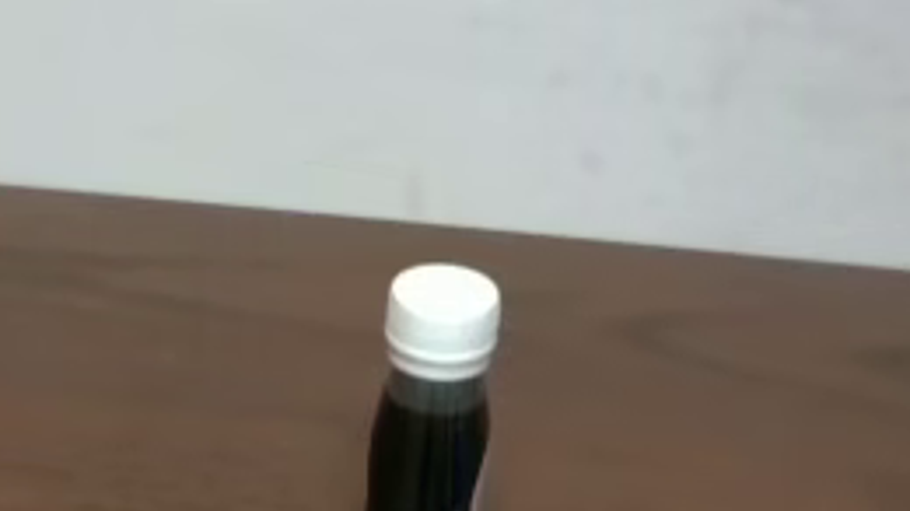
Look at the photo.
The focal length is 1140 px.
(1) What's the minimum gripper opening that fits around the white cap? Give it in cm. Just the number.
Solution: 2.9
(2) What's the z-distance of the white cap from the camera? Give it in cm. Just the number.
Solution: 30.2
